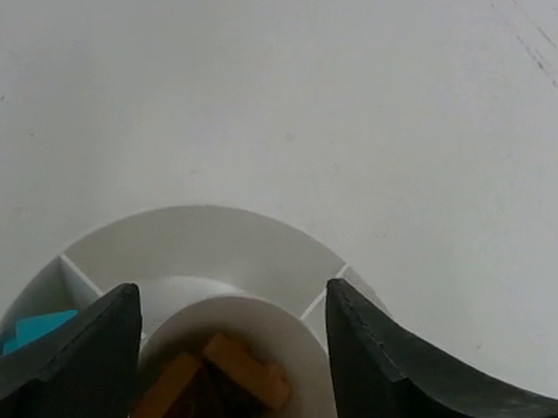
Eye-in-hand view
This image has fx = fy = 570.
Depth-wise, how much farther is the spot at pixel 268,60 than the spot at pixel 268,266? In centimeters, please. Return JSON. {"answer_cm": 14}
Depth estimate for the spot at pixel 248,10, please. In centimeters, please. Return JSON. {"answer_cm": 39}
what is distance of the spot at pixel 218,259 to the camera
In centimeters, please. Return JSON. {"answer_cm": 24}
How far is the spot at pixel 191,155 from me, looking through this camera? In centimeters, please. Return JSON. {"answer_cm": 33}
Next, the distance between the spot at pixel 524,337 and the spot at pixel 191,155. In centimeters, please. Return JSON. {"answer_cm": 22}
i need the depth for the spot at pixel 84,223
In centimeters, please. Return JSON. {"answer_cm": 29}
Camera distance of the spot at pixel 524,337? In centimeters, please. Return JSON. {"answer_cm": 34}
